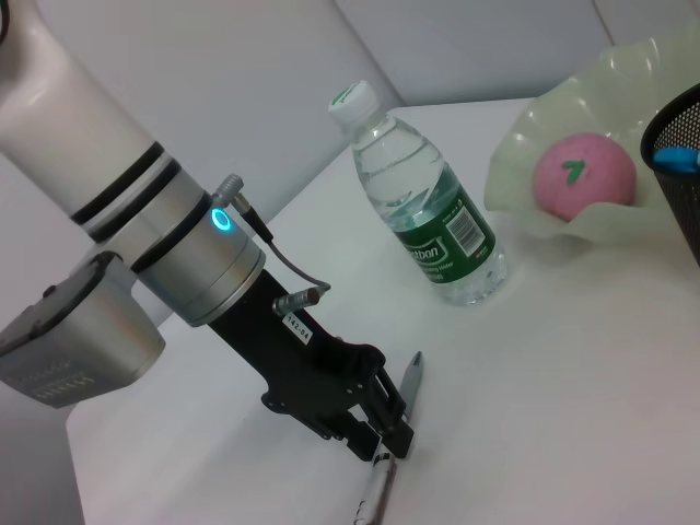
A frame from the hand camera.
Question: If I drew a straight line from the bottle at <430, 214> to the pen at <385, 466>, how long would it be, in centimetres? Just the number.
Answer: 16.6

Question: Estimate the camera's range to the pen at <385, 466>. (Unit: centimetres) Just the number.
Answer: 41.4

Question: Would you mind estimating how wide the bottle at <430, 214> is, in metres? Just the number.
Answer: 0.058

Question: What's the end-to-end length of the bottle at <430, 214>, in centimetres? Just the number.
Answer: 18.1

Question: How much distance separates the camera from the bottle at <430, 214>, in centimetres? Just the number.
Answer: 44.7

